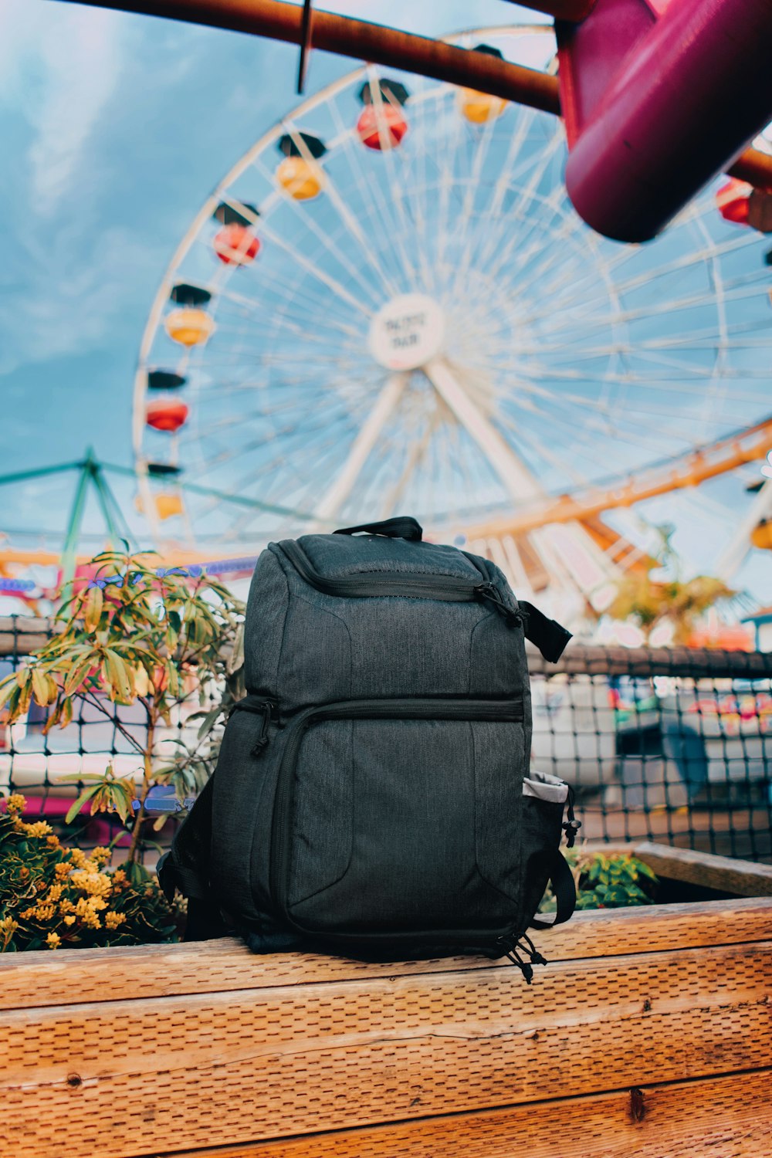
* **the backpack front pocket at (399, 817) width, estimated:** 10 in
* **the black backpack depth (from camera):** 45 in
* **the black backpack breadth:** 14 in
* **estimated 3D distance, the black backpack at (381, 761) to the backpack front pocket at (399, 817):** 2 in
